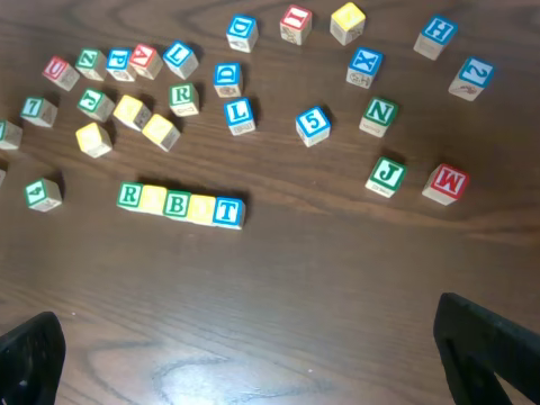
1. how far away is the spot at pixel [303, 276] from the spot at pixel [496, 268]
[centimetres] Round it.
I get 20 cm.
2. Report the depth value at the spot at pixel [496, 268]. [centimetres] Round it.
It's roughly 40 cm from the lens.
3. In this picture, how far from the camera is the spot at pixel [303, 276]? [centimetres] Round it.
Estimated at 41 cm.
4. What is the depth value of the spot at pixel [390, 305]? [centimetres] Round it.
Roughly 40 cm.
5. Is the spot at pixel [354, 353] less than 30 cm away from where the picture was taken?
No
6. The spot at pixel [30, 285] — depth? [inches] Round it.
Close to 17 in.
